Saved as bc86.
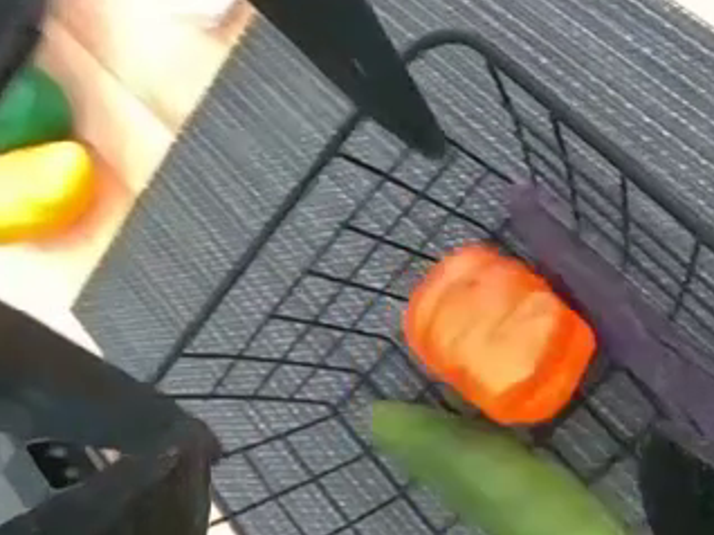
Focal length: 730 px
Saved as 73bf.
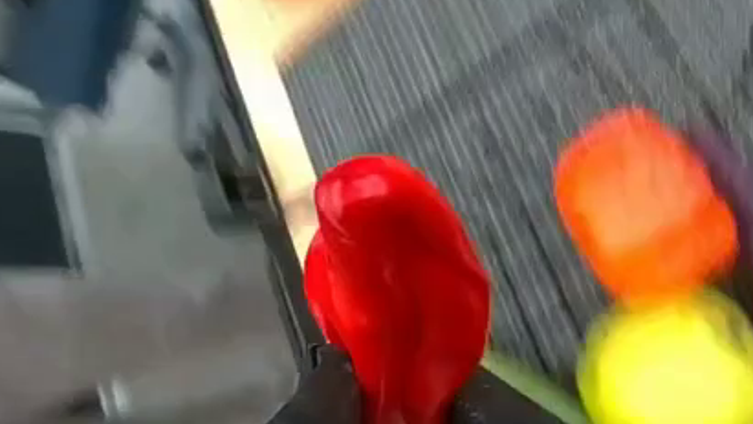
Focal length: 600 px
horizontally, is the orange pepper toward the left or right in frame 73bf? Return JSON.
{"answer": "right"}
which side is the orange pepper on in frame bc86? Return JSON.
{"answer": "right"}
